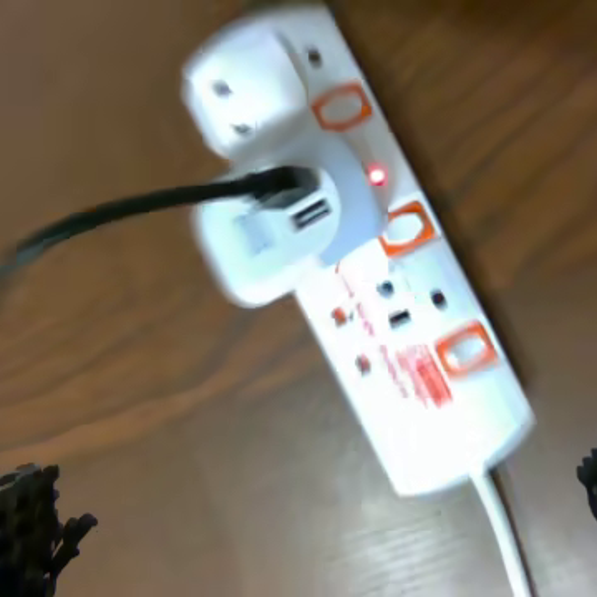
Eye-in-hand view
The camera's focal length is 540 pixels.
Relative to my fingertips, how far to the side is the socket @ (417, 339)?
A) left by 4.5 cm
B) right by 4.5 cm
B

